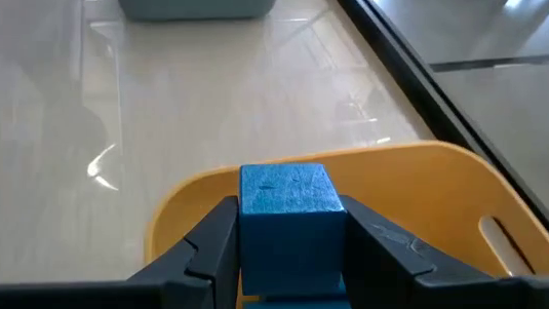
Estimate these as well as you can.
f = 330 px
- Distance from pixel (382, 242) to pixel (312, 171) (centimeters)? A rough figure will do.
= 4
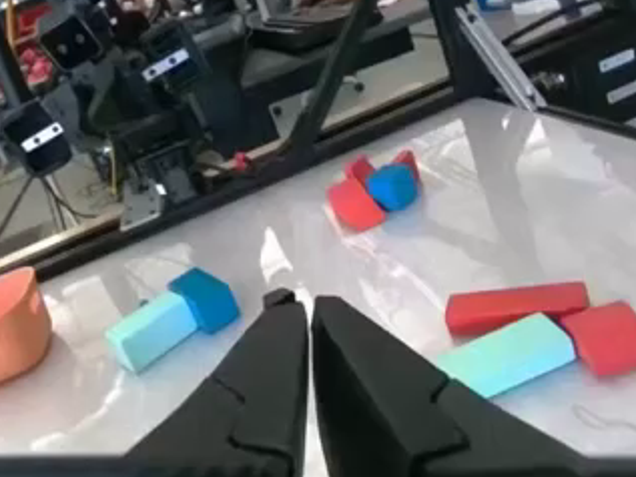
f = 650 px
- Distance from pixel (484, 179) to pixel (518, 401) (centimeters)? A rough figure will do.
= 20
